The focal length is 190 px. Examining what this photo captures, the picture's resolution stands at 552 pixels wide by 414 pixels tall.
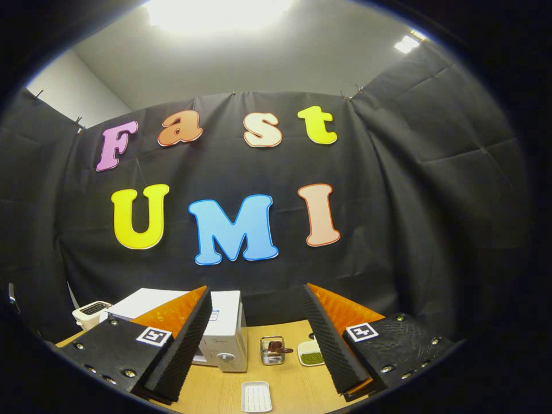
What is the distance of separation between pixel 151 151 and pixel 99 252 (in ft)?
2.04

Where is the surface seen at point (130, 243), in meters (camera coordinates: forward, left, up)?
(0.596, 0.621, -0.179)

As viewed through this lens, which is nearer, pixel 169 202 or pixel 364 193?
pixel 169 202

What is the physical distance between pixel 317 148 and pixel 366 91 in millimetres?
539

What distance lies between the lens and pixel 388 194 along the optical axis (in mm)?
790

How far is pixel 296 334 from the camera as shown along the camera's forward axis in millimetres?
538

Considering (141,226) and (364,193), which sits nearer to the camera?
(141,226)

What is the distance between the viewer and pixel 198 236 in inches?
26.86

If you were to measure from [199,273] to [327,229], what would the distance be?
23.12 inches

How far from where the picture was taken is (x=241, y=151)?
775 millimetres

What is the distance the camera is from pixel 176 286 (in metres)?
0.62

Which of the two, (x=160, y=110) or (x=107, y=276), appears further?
(x=160, y=110)

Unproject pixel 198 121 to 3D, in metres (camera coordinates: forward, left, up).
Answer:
(0.743, 0.358, 0.472)

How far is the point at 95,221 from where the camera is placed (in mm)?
561

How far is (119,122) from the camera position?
0.63 m

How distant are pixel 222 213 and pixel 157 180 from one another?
0.34 metres

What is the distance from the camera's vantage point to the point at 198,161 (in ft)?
2.37

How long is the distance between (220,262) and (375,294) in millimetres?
761

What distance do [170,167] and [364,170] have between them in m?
0.93

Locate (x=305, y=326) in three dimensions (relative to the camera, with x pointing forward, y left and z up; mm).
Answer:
(595, -139, -544)

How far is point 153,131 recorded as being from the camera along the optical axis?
68.2 cm
